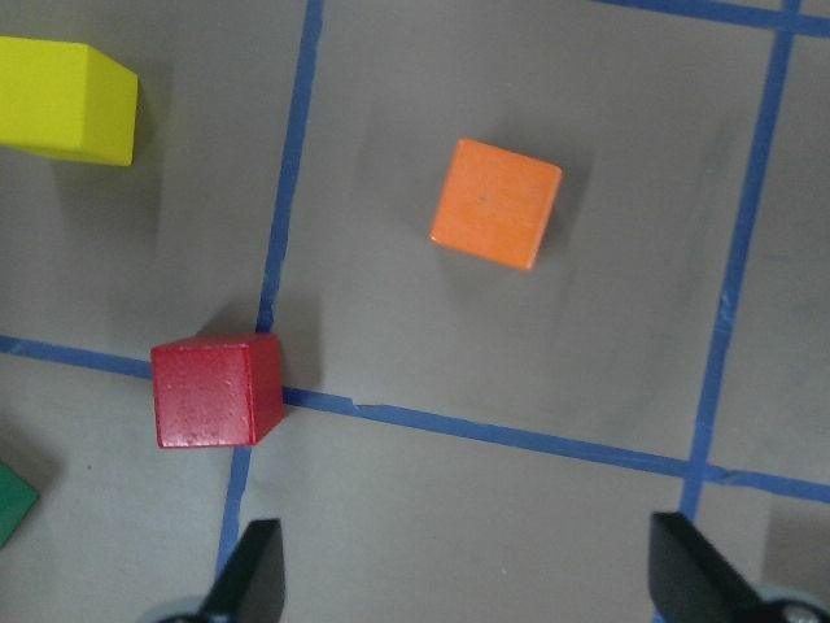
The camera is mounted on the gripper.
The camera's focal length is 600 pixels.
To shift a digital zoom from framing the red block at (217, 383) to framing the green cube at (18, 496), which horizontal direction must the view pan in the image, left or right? left
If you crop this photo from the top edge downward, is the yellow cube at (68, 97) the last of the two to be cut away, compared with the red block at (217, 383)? no
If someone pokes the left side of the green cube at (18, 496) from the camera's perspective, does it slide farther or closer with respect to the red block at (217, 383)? closer
